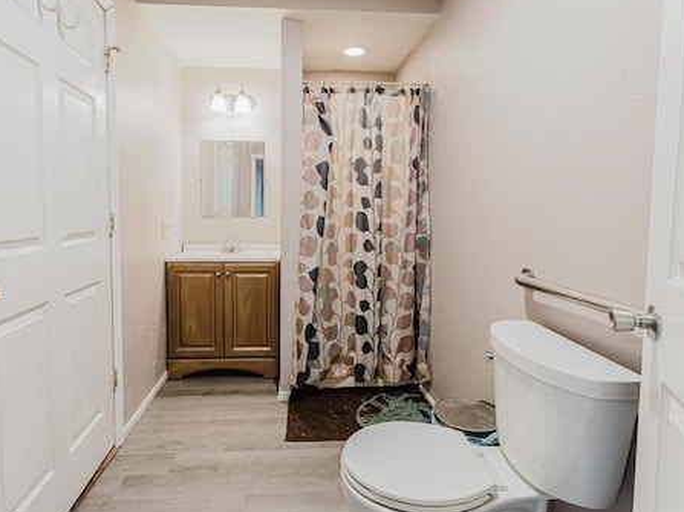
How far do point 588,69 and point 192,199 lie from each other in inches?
110

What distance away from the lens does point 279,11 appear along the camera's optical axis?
2.26 metres

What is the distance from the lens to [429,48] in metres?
2.55

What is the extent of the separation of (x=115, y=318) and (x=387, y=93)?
196cm

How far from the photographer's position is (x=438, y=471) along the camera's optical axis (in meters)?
1.19

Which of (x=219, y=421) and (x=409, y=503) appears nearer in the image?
(x=409, y=503)

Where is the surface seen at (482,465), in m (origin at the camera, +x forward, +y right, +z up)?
(1.24, 0.39, -0.58)

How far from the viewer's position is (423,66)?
267 centimetres

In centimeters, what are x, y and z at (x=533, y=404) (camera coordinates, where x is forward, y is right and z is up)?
(115, 49, -38)

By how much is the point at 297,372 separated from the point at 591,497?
1759 millimetres

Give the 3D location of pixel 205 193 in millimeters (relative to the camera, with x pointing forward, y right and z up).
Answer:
(3266, -1102, 510)

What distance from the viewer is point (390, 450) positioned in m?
1.28

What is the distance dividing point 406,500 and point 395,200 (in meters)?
1.79

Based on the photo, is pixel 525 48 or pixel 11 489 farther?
pixel 525 48

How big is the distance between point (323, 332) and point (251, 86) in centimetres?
201

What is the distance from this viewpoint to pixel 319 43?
2.72 metres

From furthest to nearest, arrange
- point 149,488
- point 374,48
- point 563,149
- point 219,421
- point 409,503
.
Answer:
1. point 374,48
2. point 219,421
3. point 149,488
4. point 563,149
5. point 409,503

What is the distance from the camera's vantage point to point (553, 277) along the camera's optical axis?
4.61ft

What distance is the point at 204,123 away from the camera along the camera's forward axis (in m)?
3.20

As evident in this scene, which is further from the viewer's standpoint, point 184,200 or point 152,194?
point 184,200

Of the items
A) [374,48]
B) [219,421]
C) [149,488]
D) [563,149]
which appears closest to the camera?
[563,149]

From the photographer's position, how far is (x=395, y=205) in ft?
8.52

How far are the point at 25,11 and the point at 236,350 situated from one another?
217cm
